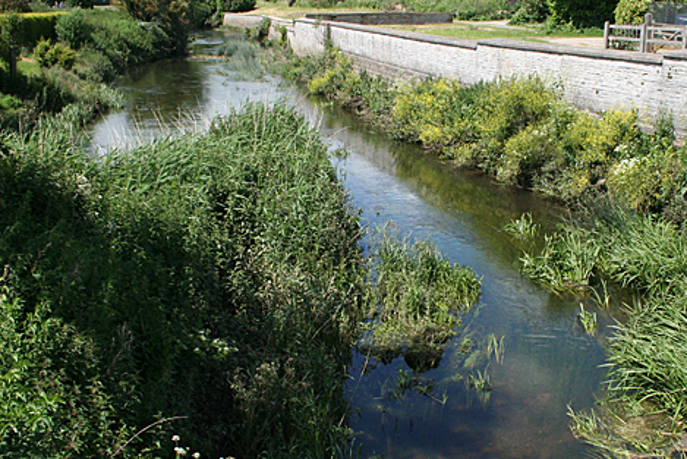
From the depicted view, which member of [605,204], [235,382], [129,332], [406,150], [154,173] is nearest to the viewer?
[129,332]

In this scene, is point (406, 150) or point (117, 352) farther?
point (406, 150)

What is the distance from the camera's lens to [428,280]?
8.78 metres

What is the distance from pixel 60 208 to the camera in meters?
6.26

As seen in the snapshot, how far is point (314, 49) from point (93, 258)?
30285 mm

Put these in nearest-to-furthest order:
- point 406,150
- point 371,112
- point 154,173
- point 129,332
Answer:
1. point 129,332
2. point 154,173
3. point 406,150
4. point 371,112

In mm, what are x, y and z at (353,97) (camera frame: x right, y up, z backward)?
(378, 4718, -23984)

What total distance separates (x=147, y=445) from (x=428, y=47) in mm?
19139

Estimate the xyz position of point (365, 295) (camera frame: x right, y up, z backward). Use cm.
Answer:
(28, -82, -839)

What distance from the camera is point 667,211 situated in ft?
34.2

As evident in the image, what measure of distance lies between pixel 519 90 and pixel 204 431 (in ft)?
37.4

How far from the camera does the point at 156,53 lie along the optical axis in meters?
35.1

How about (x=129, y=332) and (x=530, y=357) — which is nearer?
(x=129, y=332)

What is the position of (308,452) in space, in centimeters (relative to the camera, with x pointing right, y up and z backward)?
(-26, -168, -511)

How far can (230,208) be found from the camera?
8.08 metres

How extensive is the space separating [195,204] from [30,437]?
15.7 ft

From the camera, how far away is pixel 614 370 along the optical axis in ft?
23.0

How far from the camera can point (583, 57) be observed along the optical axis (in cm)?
1463

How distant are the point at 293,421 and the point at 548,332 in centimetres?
379

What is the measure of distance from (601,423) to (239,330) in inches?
137

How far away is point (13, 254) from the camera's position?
14.8 ft

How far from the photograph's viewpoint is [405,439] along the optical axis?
6068 millimetres
